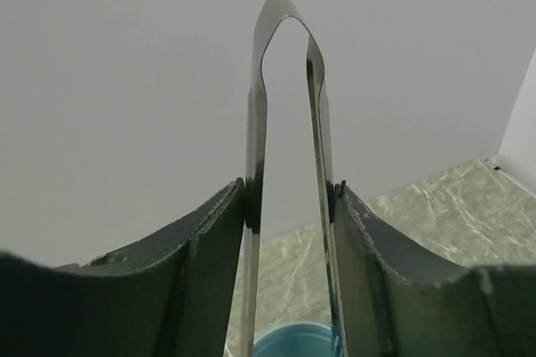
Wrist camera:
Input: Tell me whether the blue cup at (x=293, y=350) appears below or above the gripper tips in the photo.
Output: below
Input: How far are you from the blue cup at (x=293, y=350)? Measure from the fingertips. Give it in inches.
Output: 9.2
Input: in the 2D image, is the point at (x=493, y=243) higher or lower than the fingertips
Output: lower
